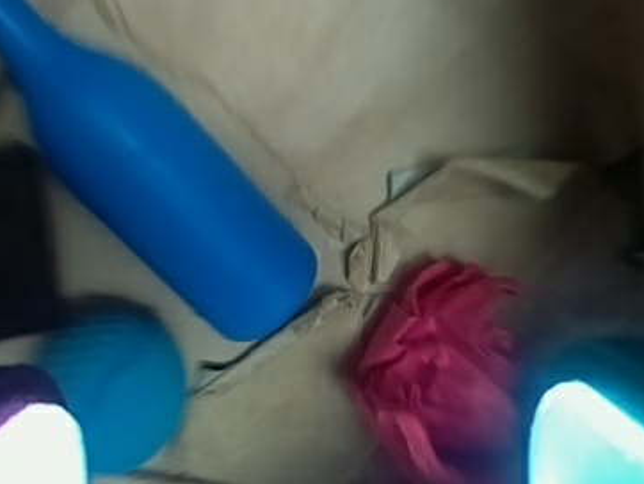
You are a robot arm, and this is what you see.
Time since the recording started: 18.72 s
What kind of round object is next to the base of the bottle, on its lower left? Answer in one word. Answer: Ball
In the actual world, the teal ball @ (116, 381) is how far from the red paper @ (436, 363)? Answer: About 8.0 cm
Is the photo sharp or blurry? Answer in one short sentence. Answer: The photo is somewhat blurry.
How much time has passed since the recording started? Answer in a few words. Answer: 18.72 seconds
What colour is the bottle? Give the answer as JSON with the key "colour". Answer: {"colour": "blue"}
